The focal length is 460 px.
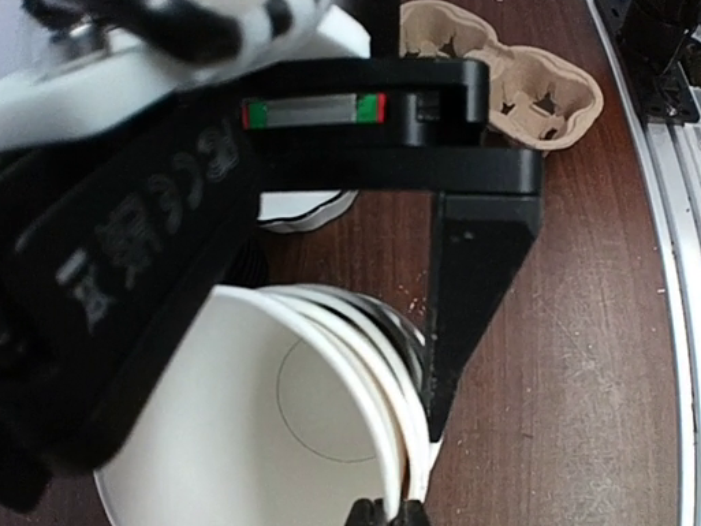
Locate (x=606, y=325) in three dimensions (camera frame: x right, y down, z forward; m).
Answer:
(0.189, 0.046, 0.303)

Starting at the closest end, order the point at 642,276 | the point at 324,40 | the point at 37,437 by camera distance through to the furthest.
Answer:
1. the point at 37,437
2. the point at 324,40
3. the point at 642,276

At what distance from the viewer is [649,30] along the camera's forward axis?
1.086ft

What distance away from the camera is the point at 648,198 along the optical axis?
0.33 meters

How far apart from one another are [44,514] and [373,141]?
18.29 inches

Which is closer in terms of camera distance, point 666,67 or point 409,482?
point 409,482

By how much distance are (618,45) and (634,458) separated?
395 mm

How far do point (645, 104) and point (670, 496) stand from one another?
1.119ft

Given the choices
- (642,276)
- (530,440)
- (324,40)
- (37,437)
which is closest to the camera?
(37,437)

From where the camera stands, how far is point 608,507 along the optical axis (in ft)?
0.83

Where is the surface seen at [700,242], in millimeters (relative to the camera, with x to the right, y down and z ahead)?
(291, -21, 307)

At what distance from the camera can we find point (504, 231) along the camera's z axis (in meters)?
0.09

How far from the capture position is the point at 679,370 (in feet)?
0.91

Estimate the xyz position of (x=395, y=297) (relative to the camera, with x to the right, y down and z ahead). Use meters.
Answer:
(0.034, 0.026, 0.342)

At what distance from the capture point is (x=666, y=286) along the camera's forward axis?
302 millimetres

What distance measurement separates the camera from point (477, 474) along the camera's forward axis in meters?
0.28

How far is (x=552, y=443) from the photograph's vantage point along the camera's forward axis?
0.922 feet

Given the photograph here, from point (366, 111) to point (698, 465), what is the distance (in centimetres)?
34.9

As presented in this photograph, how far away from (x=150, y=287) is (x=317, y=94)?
60mm

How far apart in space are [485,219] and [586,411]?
270 mm

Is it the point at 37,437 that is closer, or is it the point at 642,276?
the point at 37,437

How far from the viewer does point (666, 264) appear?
0.31m
